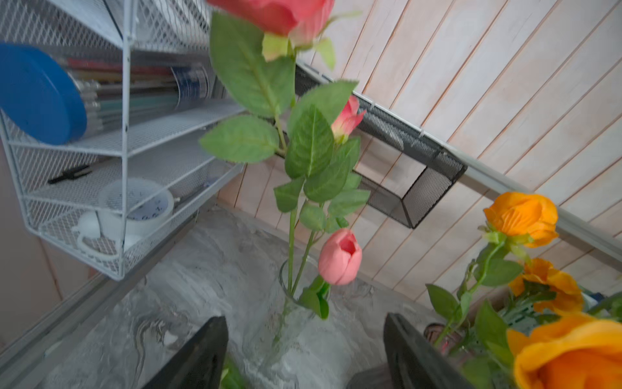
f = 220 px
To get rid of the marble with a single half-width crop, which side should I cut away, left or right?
left
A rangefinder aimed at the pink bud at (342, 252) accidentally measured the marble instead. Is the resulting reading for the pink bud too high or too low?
too high
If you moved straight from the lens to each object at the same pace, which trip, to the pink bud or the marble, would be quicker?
the pink bud
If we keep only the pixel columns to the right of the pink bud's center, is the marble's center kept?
no
